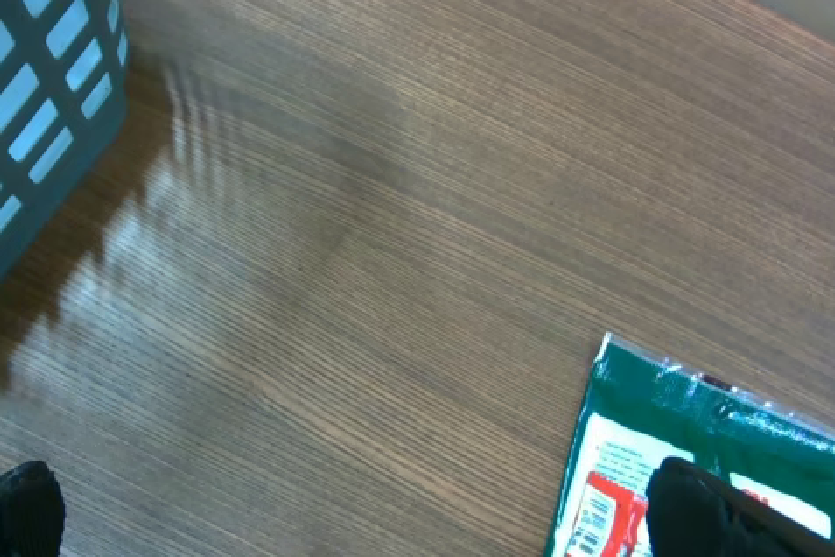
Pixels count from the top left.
Prompt: side-to-side offset of the package at (662, 412) from fingertips
Response: right by 15.8cm

Prompt: How far forward is the package at (662, 412), measured from the fingertips along where the gripper points?
Response: 16.6cm

